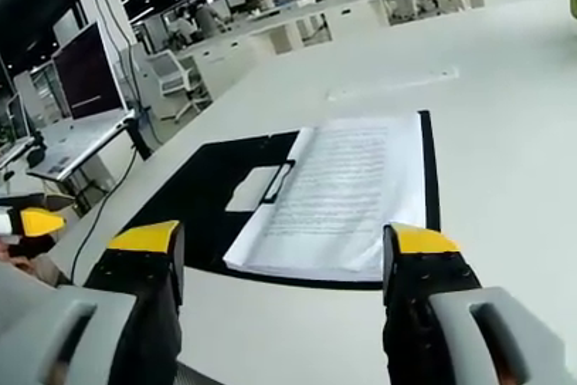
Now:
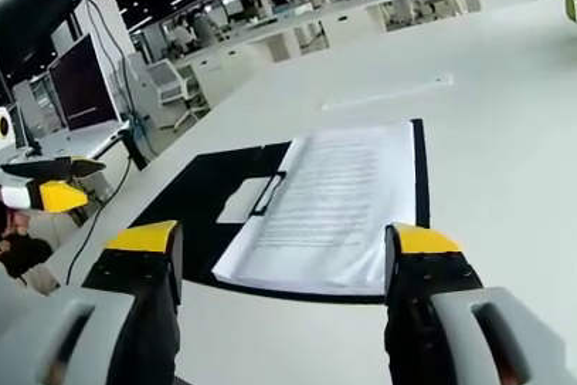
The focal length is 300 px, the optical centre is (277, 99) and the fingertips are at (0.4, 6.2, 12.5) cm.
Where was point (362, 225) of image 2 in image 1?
[373, 212]
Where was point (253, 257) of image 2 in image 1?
[264, 245]
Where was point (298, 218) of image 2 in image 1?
[309, 205]
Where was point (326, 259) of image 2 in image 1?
[338, 245]
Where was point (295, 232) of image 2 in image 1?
[306, 219]
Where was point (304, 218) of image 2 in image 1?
[315, 205]
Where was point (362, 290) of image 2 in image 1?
[374, 276]
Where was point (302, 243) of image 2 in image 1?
[314, 230]
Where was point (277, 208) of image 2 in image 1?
[287, 195]
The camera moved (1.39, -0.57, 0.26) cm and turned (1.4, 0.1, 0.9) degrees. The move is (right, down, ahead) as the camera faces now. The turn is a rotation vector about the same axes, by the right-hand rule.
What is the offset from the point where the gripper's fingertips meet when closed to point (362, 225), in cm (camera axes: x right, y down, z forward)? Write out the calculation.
Same point in image 1: (373, 212)
Lens distortion: too large to triangulate
Estimated depth ≈ 28.6 cm
Right of the camera ≈ 8.8 cm
Down from the camera ≈ 13.2 cm
Offset = (right, down, depth) − fingertips = (8.8, 13.2, 28.6) − (0.4, 6.2, 12.5) = (8.4, 7.0, 16.1) cm
Between the fingers? no
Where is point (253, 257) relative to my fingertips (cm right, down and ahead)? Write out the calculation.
Same point in image 1: (264, 245)
Lens distortion: too large to triangulate
Estimated depth ≈ 29.9 cm
Right of the camera ≈ -2.8 cm
Down from the camera ≈ 17.6 cm
Offset = (right, down, depth) − fingertips = (-2.8, 17.6, 29.9) − (0.4, 6.2, 12.5) = (-3.2, 11.4, 17.4) cm
Between the fingers? no
